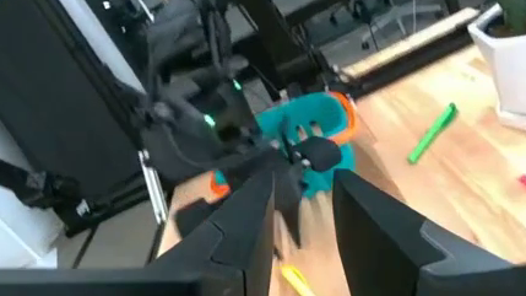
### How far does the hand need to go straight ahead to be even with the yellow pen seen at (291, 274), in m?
0.293

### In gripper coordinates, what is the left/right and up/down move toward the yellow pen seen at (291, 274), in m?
right 0.015, then down 0.298

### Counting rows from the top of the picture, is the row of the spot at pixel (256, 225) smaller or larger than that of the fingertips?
larger

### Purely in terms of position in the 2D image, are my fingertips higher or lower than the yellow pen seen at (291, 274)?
higher

